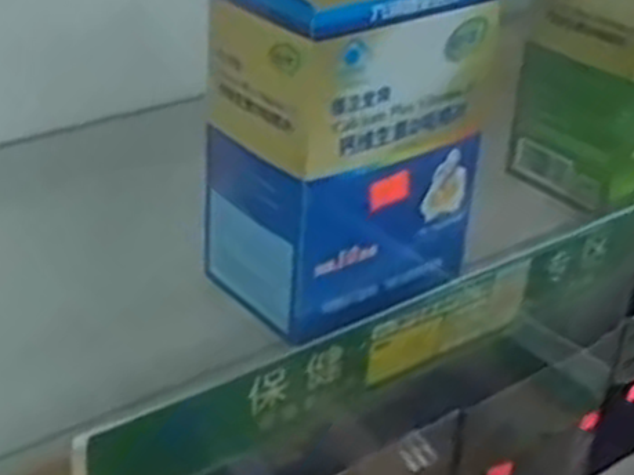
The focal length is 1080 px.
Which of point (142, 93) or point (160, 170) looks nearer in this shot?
point (160, 170)

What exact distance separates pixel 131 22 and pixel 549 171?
17.47 inches

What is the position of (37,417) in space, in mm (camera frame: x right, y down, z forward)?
(-198, 128, 755)

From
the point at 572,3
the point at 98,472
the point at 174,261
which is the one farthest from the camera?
the point at 174,261

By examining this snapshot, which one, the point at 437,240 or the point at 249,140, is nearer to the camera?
the point at 249,140

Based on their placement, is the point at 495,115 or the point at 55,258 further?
the point at 55,258

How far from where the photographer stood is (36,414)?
753 mm

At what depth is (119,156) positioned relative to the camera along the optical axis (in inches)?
25.47

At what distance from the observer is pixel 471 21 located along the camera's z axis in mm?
424

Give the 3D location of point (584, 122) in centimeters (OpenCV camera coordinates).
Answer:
(13.5, -5.8, 55.4)

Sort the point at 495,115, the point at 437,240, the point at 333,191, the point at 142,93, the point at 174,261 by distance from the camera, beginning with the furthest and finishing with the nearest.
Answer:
the point at 142,93, the point at 174,261, the point at 495,115, the point at 437,240, the point at 333,191

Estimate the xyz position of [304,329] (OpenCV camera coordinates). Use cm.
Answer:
(-0.5, 3.8, 44.5)

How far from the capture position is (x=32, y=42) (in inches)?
36.95

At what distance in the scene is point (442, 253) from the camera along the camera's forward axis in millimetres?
477

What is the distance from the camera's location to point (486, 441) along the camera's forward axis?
67.2cm

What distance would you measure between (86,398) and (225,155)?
36.2 centimetres

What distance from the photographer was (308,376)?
42.3 centimetres

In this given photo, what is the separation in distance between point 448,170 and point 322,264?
0.236 feet

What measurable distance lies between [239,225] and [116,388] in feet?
1.095

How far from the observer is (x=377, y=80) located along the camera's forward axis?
1.335 ft

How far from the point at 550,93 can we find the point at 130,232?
275 mm

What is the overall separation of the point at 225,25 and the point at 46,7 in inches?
21.19

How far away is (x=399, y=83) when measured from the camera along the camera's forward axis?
1.359 ft
